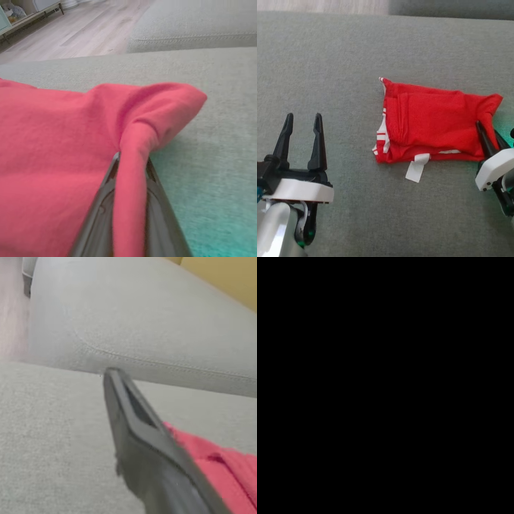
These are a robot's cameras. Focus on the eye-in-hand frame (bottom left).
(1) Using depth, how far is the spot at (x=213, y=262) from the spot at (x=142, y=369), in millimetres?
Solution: 947 millimetres.
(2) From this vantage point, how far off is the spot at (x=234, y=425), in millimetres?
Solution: 398 millimetres.
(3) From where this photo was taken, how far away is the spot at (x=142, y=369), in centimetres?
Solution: 60.7 centimetres.
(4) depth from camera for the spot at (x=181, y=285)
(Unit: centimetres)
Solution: 103.4 centimetres.
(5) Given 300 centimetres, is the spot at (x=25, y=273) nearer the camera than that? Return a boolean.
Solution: True
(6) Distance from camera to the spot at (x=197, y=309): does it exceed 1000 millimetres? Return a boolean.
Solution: False
